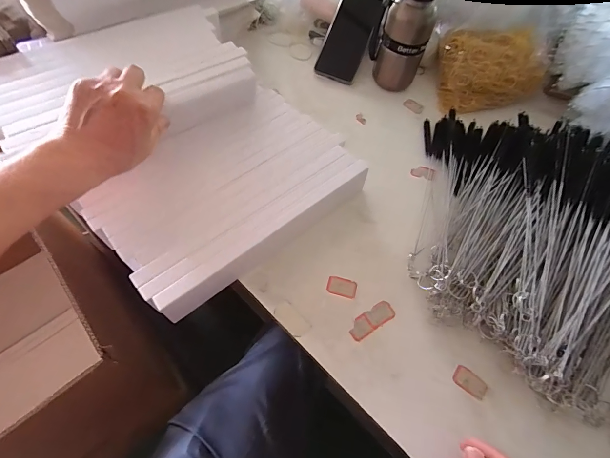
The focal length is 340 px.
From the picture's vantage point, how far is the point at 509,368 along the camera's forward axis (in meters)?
0.366

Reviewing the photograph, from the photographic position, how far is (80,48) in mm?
467

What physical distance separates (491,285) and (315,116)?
1.204 feet

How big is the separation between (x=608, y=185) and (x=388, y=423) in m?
0.387

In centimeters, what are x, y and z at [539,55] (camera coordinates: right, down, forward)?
(36.8, -27.2, 52.7)

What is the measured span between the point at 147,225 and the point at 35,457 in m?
0.522

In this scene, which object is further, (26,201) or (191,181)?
(191,181)

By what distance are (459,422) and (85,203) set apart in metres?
0.491

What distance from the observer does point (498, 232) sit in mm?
431

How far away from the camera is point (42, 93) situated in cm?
40.8

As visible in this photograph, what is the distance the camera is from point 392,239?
45.8 centimetres

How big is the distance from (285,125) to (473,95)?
332 mm

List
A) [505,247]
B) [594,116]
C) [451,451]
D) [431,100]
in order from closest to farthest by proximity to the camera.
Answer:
1. [451,451]
2. [505,247]
3. [594,116]
4. [431,100]

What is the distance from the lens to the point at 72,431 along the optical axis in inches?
24.53

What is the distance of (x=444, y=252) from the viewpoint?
1.400 ft

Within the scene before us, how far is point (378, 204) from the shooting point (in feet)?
1.608

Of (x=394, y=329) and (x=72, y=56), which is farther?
(x=72, y=56)

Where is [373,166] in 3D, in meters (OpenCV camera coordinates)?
(0.107, -0.097, 0.525)

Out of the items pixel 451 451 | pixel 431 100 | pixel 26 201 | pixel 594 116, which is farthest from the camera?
pixel 431 100

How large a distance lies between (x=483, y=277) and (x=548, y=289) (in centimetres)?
6.7

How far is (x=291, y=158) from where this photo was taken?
1.497ft

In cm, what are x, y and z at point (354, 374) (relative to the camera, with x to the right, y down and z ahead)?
(5.5, 16.2, 37.6)

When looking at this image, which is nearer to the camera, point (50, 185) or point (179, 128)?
point (50, 185)
